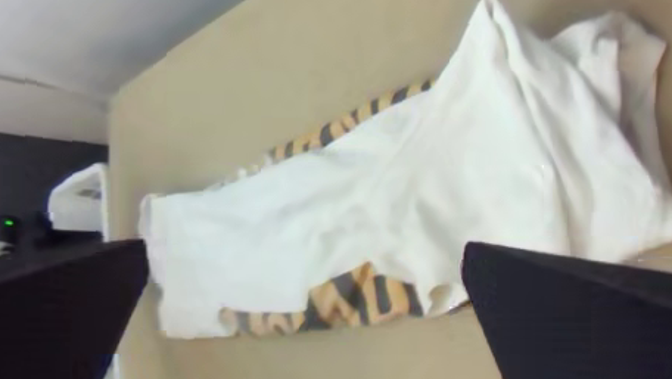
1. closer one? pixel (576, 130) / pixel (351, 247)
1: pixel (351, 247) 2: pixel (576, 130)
2
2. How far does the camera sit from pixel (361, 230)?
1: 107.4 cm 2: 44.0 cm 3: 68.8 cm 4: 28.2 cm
2
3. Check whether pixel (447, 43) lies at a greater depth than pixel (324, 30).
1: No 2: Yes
1
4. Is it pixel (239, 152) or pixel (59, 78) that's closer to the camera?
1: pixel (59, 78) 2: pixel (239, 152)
2
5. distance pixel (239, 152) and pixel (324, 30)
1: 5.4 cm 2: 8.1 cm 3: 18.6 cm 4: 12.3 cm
3
